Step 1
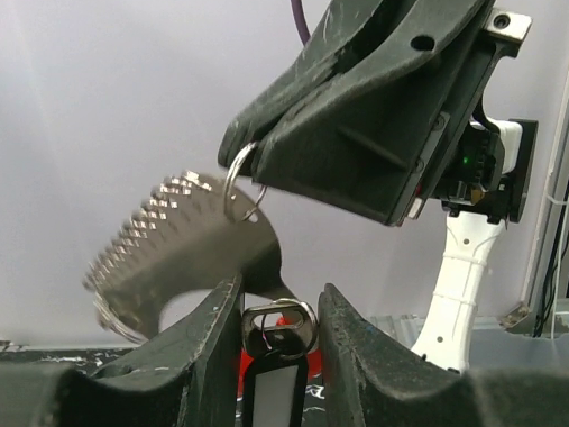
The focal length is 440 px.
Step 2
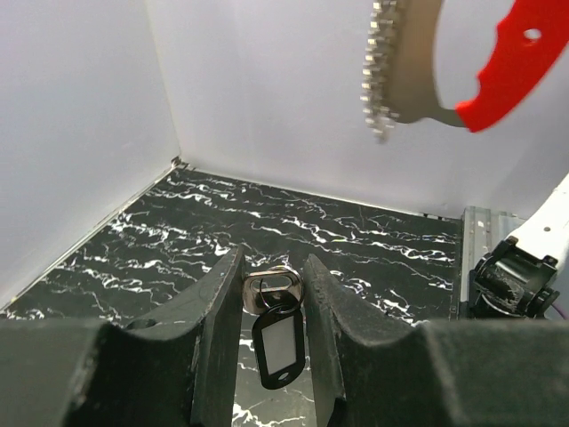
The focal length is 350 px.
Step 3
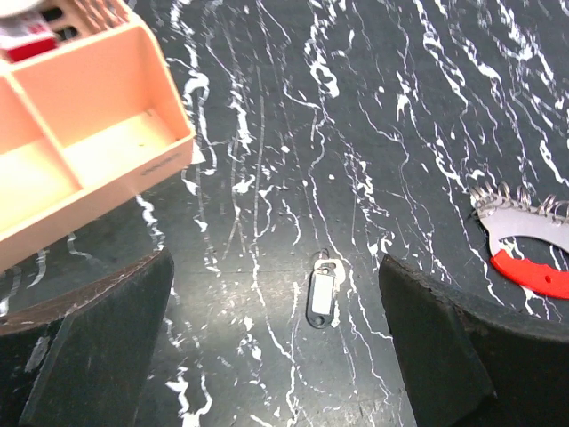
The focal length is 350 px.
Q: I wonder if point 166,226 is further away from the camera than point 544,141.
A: no
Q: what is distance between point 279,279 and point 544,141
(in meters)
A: The straight-line distance between point 279,279 and point 544,141 is 0.357 m.
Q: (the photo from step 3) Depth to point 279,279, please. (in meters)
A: The camera depth at point 279,279 is 0.273 m.
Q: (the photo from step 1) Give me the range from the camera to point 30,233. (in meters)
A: Along the camera's viewing axis, point 30,233 is 0.771 m out.
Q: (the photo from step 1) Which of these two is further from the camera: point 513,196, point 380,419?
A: Out of point 513,196 and point 380,419, the one further from the camera is point 513,196.
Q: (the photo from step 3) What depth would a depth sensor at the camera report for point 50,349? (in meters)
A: The range from the camera to point 50,349 is 0.070 m.
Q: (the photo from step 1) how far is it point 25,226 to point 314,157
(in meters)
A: Between point 25,226 and point 314,157, the distance is 0.786 m.
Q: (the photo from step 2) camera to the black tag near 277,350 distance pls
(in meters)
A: Measured from the camera, the black tag near 277,350 is 0.135 m away.
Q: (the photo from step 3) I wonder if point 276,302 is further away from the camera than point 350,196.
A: no
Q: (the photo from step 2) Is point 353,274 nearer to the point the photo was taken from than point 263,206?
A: yes
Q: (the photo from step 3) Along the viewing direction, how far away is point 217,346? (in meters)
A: Looking through the camera, point 217,346 is about 0.247 m away.
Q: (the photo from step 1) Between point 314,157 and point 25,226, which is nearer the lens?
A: Of point 25,226 and point 314,157, nearest the camera position is point 314,157.
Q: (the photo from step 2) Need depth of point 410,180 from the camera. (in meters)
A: The photo places point 410,180 at a depth of 0.744 m.
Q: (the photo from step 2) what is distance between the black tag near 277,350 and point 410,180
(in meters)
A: The straight-line distance between the black tag near 277,350 and point 410,180 is 0.683 m.
